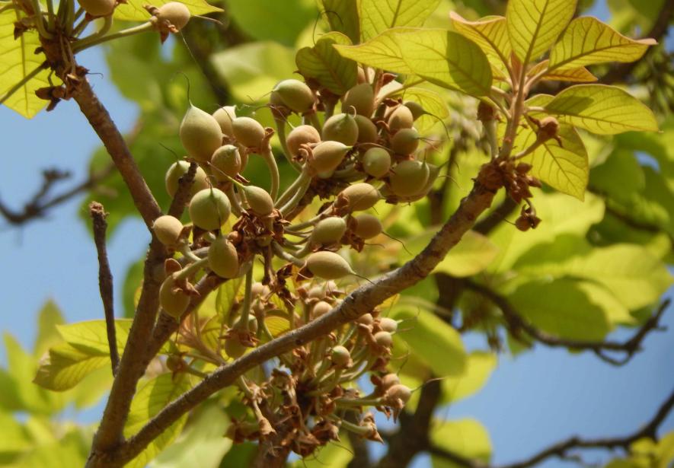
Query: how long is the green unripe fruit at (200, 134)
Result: about 1 in
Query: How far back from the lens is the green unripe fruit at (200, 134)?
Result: about 24 in
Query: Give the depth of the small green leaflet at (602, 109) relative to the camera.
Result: about 24 in
